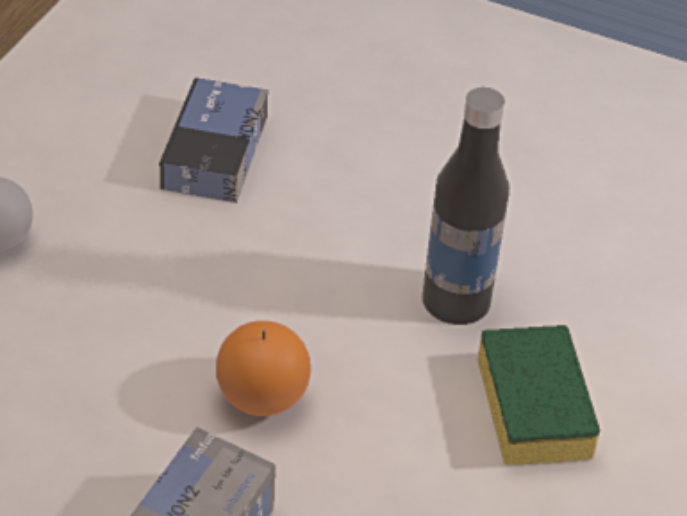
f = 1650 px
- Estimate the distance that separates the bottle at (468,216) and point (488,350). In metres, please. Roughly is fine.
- Approximately 0.1m
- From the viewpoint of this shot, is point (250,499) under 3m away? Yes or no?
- Yes
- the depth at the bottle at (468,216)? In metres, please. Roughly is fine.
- Approximately 1.3m
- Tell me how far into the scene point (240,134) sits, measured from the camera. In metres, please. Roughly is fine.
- Approximately 1.5m
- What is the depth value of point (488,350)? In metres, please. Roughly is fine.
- Approximately 1.4m
